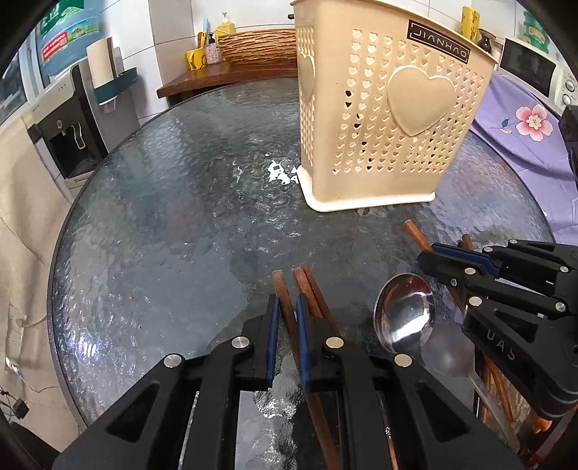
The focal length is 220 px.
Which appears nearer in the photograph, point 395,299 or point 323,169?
point 395,299

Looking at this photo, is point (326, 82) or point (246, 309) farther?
point (246, 309)

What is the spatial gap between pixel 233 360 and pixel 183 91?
827 millimetres

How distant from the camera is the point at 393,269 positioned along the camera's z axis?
14.5cm

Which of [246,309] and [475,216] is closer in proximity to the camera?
[246,309]

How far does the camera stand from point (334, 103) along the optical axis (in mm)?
101

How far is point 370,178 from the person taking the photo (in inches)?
6.07

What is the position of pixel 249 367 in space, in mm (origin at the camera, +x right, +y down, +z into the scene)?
(-13, 43, 67)

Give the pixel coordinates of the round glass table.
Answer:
[163, 217]

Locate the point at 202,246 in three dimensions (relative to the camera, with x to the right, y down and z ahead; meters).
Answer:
(-0.064, 0.003, 0.157)

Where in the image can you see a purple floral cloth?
(524,127)

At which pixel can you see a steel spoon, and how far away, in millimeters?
(404, 316), 103 millimeters

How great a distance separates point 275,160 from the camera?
218mm

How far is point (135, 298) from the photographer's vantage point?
0.131 meters

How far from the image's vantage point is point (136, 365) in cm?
10.4

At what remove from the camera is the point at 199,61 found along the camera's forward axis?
67.4 cm

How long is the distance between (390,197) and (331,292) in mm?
101

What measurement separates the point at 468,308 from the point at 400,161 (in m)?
0.113

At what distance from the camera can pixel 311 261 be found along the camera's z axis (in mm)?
150

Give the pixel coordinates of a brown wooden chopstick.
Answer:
(281, 289)

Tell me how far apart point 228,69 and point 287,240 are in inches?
30.30
